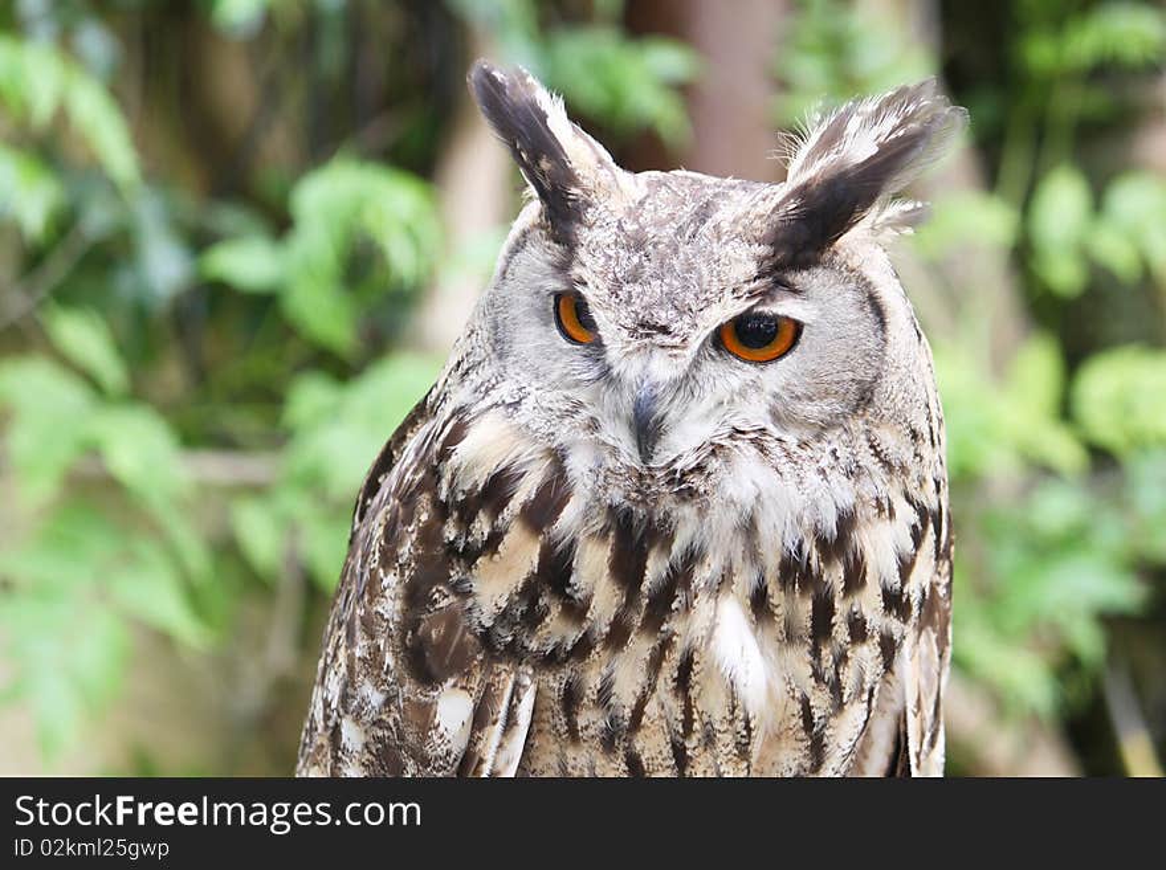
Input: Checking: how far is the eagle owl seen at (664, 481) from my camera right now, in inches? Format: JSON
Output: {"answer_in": 28.3}
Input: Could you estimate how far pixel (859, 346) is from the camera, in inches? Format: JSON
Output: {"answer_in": 27.6}
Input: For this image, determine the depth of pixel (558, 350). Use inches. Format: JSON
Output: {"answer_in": 27.6}
